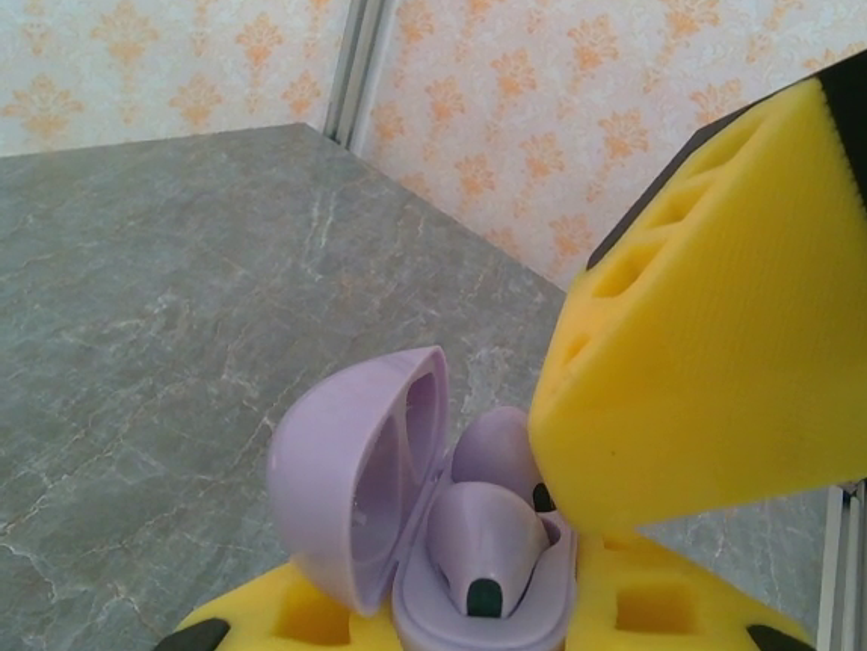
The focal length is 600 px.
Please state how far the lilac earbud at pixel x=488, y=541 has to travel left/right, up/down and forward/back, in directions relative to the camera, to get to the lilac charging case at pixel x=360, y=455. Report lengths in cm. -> Left: 1.3 centimetres, up: 1.1 centimetres, back: 0.6 centimetres
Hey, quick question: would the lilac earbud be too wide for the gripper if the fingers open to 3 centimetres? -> No
